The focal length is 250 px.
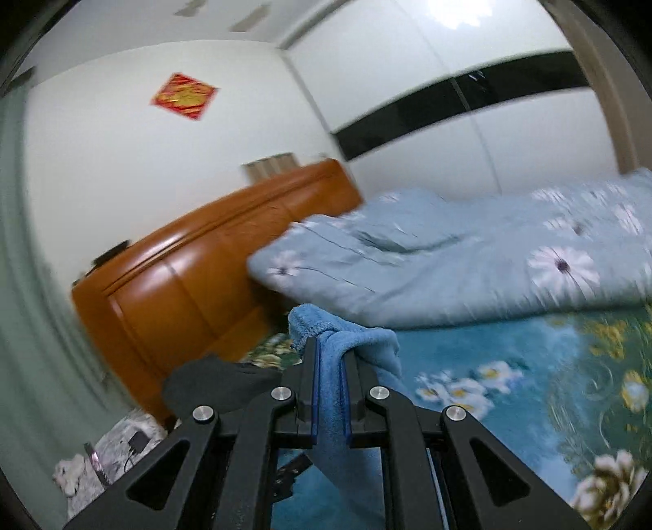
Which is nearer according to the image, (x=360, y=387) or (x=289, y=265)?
(x=360, y=387)

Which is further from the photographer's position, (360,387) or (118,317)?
(118,317)

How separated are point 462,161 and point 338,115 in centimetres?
101.1

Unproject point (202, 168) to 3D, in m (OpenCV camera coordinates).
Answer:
(-0.655, -0.601, 1.123)

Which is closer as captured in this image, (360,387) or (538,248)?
(360,387)

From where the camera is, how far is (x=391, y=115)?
1.452 metres

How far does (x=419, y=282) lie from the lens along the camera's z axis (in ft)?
2.416

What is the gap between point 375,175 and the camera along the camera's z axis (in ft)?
5.868

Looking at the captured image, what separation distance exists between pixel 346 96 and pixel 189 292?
174.4 centimetres

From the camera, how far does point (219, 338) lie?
3.051ft

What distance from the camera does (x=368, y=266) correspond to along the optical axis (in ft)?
3.006

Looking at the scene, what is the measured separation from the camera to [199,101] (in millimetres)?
1097

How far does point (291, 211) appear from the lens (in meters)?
1.275

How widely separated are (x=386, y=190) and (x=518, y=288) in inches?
59.58

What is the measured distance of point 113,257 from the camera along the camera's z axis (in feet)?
2.358

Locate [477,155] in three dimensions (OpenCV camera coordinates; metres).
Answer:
(1.002, -0.821, 1.264)

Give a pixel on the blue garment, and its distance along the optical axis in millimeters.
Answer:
(346, 347), 111 millimeters

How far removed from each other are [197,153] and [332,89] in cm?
120.4
